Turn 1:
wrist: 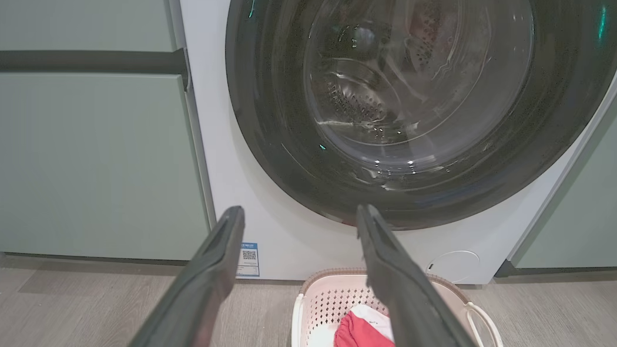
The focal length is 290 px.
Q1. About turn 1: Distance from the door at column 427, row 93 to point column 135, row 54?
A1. about 412 mm

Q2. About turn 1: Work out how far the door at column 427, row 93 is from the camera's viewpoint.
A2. about 437 mm

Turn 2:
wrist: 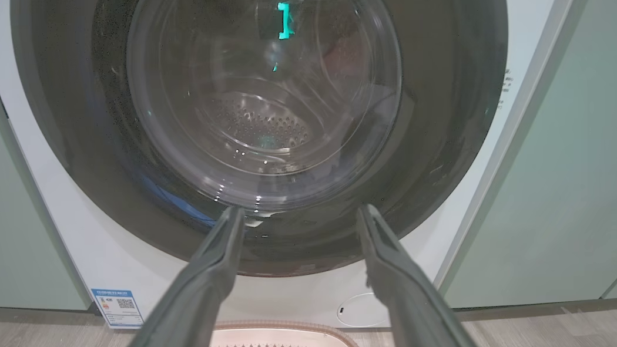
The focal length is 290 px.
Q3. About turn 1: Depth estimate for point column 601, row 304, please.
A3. about 662 mm

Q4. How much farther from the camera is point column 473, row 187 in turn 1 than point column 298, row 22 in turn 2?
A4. 141 mm

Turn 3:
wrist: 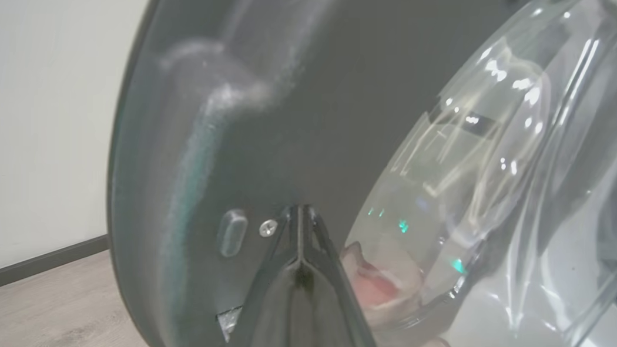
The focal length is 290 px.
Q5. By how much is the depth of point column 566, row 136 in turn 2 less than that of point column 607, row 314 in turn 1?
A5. 250 mm

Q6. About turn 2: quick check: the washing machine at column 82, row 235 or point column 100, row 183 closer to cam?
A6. point column 100, row 183

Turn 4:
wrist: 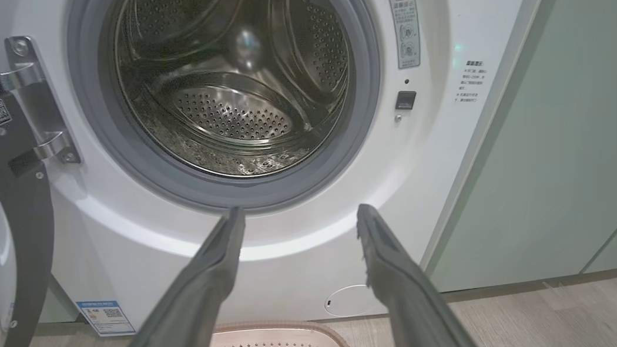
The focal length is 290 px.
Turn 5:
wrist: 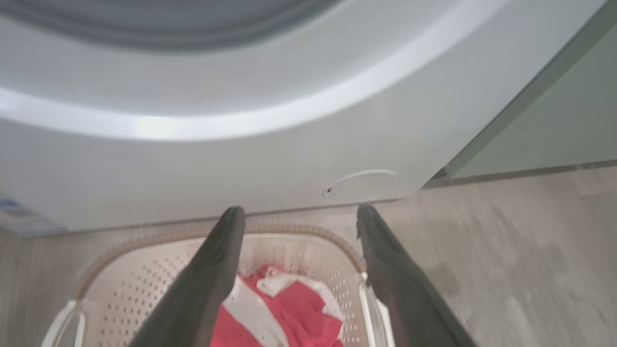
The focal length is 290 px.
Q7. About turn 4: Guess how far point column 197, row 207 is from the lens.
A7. about 410 mm

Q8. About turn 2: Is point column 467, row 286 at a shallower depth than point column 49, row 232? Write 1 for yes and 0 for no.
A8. 0

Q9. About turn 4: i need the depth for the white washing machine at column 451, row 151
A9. about 385 mm

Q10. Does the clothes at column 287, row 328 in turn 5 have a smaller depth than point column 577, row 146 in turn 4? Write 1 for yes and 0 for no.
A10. 1

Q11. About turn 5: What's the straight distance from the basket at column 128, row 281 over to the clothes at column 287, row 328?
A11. about 189 mm

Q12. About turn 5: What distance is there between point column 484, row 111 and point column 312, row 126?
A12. about 177 mm

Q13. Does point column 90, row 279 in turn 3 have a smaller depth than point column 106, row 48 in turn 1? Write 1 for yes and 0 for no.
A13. 0

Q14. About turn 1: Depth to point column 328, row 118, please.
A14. about 458 mm

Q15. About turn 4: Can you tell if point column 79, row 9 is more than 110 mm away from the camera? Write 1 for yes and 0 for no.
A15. 1

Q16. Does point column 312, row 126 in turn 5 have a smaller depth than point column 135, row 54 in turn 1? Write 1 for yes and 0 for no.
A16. 1

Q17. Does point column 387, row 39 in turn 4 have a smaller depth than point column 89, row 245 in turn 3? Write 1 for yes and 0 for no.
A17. 1

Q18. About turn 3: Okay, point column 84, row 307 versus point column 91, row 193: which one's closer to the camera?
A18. point column 84, row 307

